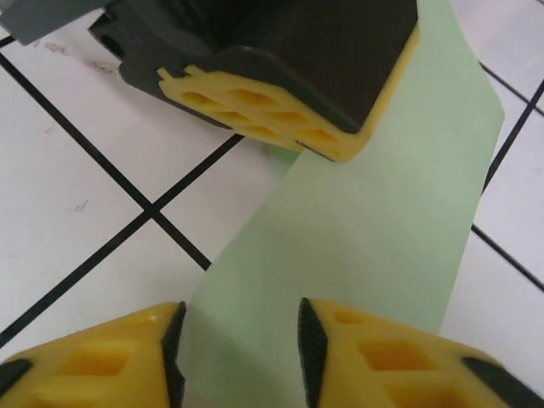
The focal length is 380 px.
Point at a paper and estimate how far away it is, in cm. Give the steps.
Pixel: (365, 232)
Opposite edges: (295, 163), (455, 278)
Apparent span = √((455 - 295)² + (278 - 163)²) = 197 px
True span ≈ 8.5 cm
Distance = focal length · true span / apparent span = 380 · 8.5 / 197 = 16.4 cm
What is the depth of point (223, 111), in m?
0.10
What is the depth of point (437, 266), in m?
0.16
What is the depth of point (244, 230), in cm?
15.1
